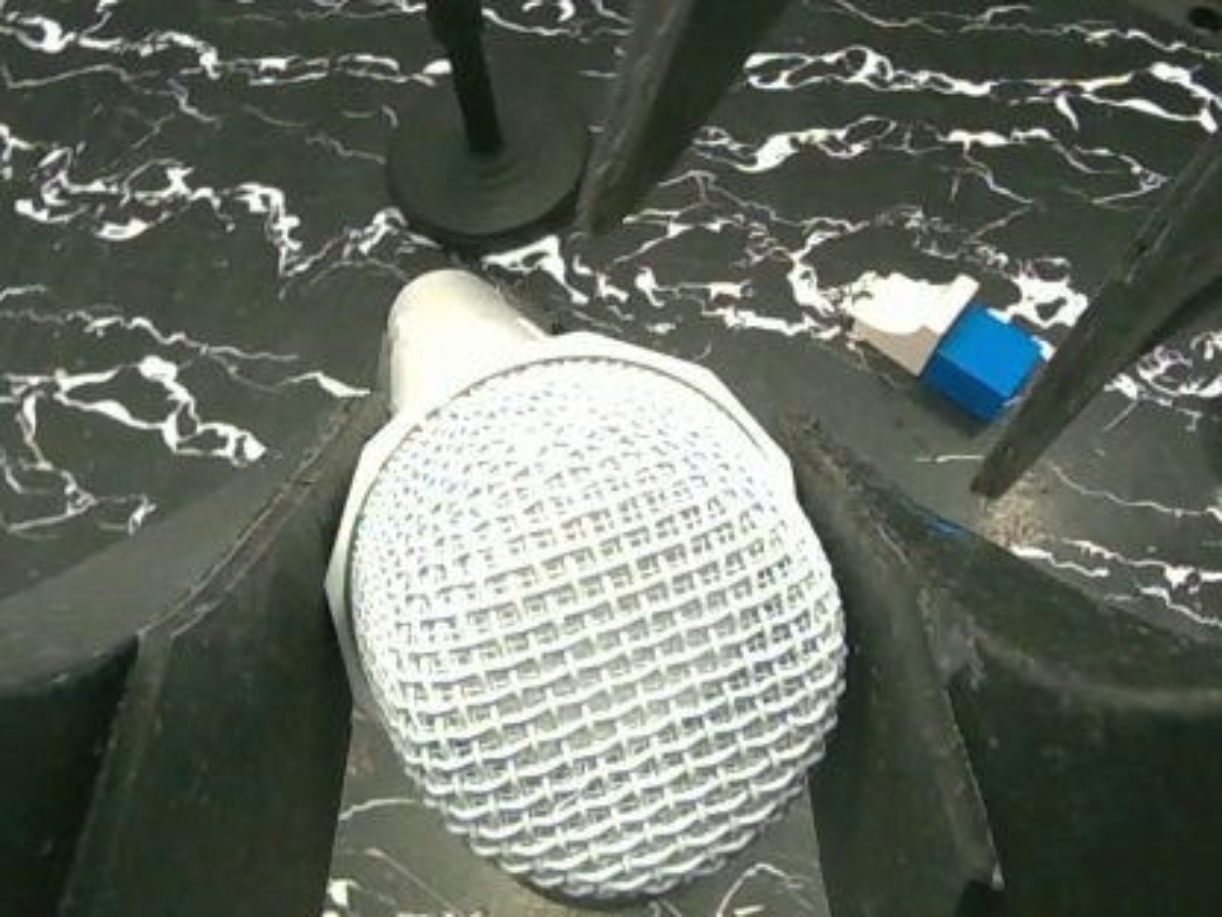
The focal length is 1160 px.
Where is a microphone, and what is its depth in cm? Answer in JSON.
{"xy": [583, 589], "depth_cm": 9.3}
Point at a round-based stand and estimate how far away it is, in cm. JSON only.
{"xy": [456, 195], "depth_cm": 59.5}
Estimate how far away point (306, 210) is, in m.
0.613
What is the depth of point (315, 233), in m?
0.605
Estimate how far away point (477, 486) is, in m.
0.099
